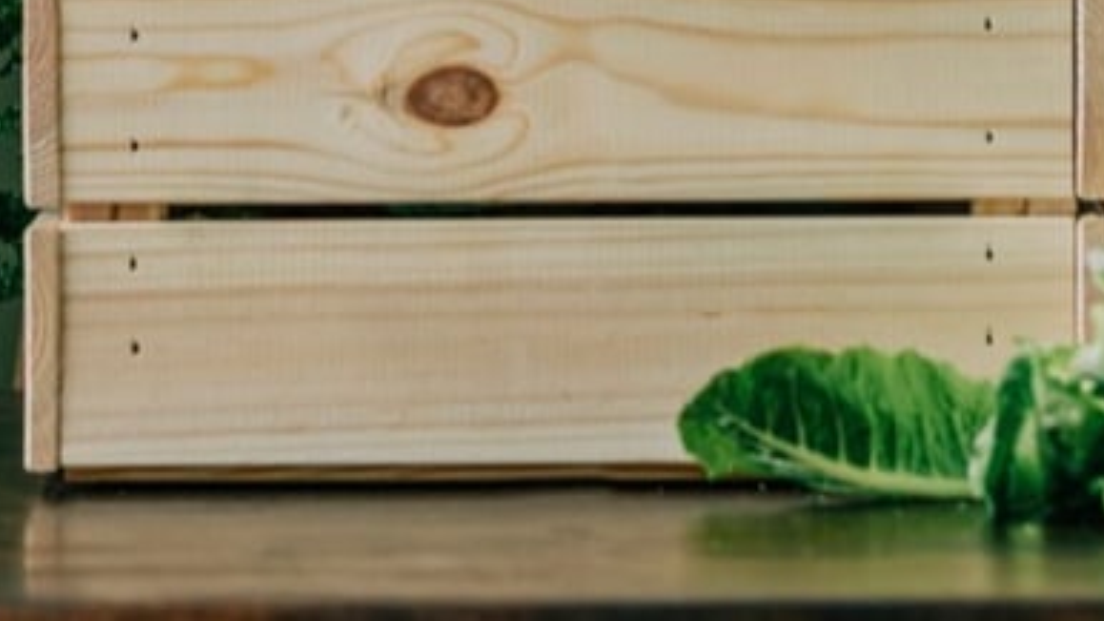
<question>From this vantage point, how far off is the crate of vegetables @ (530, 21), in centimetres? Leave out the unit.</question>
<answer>177</answer>
